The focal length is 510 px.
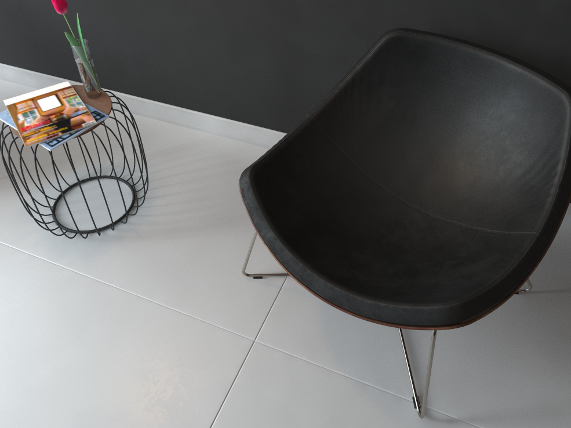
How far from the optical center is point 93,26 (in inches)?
83.9

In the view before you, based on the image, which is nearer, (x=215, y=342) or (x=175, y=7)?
(x=215, y=342)

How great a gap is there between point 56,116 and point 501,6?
4.63ft

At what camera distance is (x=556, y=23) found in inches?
56.2

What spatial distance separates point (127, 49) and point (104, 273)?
3.25ft

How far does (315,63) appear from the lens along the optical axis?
6.00ft

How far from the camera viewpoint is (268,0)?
68.0 inches

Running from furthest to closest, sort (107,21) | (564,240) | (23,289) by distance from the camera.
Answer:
(107,21) > (564,240) > (23,289)

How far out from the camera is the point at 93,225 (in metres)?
1.91

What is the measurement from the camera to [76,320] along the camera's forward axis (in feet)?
5.34

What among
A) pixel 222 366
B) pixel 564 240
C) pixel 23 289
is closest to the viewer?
pixel 222 366

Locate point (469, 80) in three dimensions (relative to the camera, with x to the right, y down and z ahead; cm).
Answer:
(54, -39, 149)

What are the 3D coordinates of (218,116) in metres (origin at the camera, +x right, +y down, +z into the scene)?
(-0.29, -0.42, 2.21)

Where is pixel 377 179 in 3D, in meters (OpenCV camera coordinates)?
(0.29, -0.11, 1.59)

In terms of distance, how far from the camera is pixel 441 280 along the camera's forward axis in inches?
50.8

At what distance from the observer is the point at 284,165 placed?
1.51 meters

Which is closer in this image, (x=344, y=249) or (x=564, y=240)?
(x=344, y=249)

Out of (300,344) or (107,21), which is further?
(107,21)

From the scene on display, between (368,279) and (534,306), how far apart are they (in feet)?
2.20

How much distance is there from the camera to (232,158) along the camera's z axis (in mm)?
2165

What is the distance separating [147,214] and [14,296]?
51 cm

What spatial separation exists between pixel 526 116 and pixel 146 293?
126 centimetres

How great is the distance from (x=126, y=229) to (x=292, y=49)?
0.90 m
